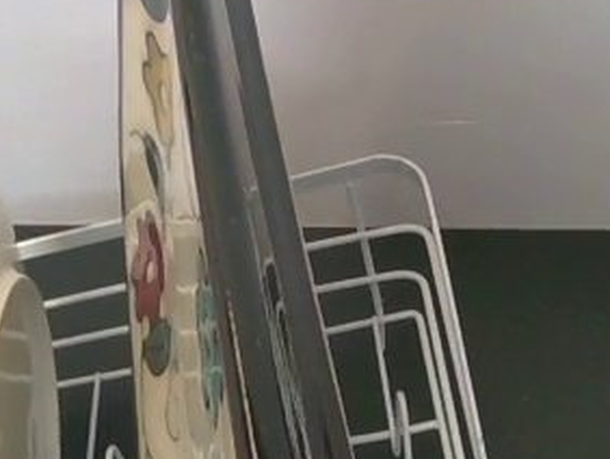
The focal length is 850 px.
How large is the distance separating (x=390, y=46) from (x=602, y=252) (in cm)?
15.7

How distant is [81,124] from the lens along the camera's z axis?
18.64 inches

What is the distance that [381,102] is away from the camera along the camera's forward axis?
41.4 cm

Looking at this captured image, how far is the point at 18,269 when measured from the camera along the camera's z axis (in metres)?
0.296

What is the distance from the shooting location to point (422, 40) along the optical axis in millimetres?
380

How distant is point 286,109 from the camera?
42.8 cm

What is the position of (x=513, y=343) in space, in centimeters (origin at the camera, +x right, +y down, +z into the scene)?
(10.2, 5.6, 41.6)

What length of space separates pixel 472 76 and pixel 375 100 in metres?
0.049

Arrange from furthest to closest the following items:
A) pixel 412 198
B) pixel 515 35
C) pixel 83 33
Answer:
pixel 412 198 → pixel 83 33 → pixel 515 35

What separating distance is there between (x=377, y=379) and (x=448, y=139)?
12.4 cm

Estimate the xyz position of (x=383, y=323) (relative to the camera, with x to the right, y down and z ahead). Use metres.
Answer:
(0.040, 0.048, 0.428)

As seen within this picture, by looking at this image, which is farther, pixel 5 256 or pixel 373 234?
pixel 373 234

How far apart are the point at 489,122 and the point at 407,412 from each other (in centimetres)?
14.4

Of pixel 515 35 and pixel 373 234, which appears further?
pixel 373 234

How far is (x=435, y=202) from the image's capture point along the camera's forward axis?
45.7cm

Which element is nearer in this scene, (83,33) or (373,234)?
(83,33)

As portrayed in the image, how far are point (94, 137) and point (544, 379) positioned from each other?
0.275m

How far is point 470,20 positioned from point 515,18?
0.019 meters

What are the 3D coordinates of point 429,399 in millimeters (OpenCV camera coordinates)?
(59, 81, 405)

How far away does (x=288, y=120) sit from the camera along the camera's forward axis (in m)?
0.434

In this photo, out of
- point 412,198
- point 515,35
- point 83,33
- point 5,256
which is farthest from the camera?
point 412,198

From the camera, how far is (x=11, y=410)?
260 millimetres

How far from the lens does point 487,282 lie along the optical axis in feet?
1.451
